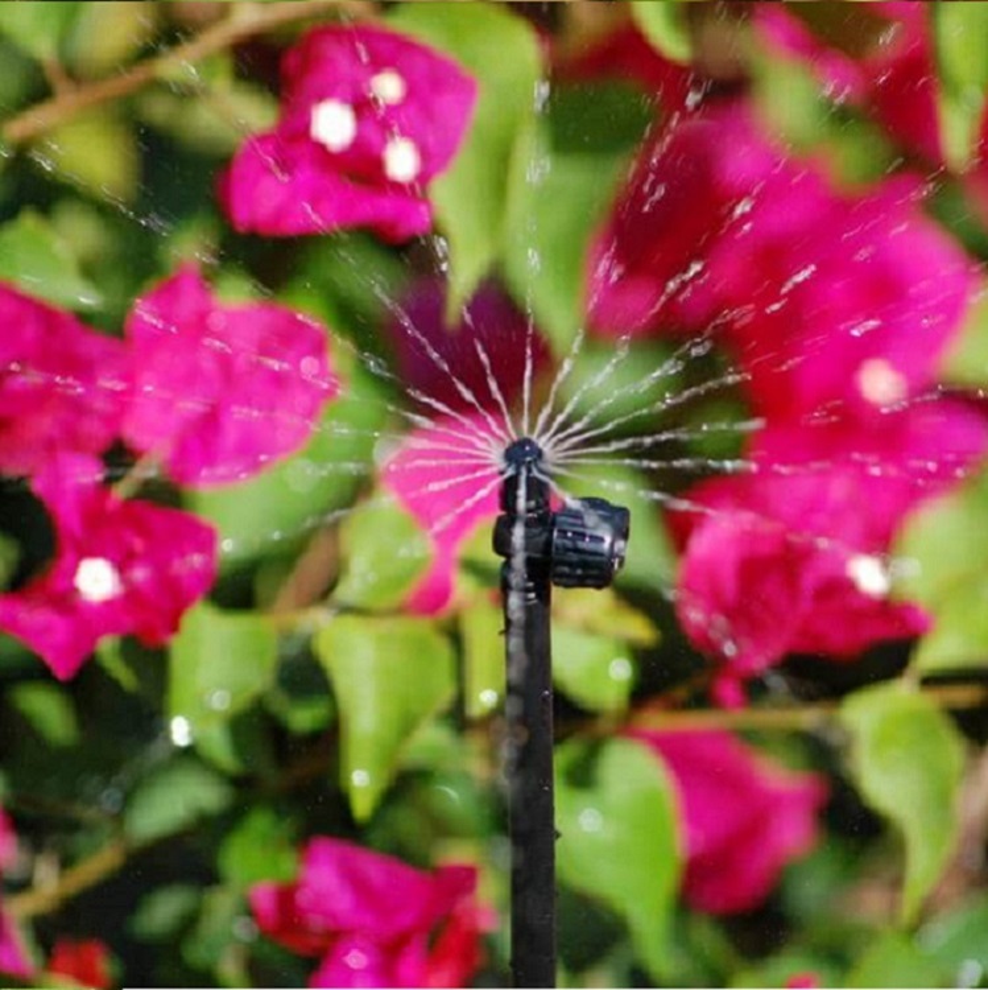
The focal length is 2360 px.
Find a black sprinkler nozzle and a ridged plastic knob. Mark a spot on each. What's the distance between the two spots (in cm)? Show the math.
Black sprinkler nozzle: pixel (562, 531), depth ≈ 41.4 cm
Ridged plastic knob: pixel (588, 544), depth ≈ 41.3 cm
Gap in the image plane ≈ 0.5 cm
Depth gap = 41.4 − 41.3 = 0.1 cm
Total distance = √(gap in the image plane² + depth gap²) = √(0.5² + 0.1²) = 0.5 cm
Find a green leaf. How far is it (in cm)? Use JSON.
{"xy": [567, 199], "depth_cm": 52.4}
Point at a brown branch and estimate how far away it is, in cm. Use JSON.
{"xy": [69, 882], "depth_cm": 54.6}
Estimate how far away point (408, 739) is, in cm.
53.6
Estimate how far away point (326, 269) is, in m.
0.523
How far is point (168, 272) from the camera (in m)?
0.525
